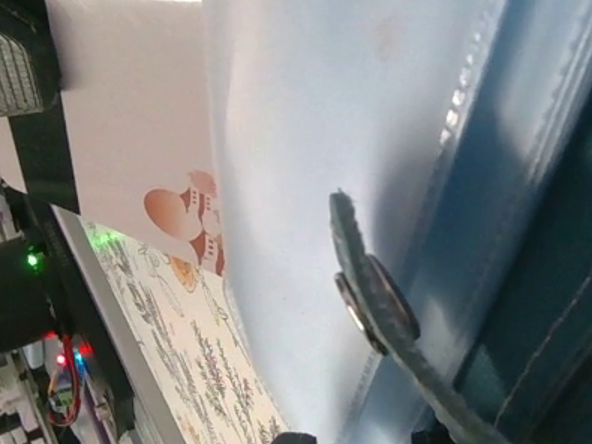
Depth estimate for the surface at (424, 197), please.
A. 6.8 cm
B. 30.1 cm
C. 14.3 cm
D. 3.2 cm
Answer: A
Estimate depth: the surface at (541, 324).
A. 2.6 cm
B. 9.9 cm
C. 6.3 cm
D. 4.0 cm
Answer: C
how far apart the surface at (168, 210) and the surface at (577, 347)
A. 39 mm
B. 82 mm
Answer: B
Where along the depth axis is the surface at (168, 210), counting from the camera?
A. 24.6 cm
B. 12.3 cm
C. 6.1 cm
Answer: B
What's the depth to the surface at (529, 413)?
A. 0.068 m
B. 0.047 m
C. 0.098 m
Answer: A
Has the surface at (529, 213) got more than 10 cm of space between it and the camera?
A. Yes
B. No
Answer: B
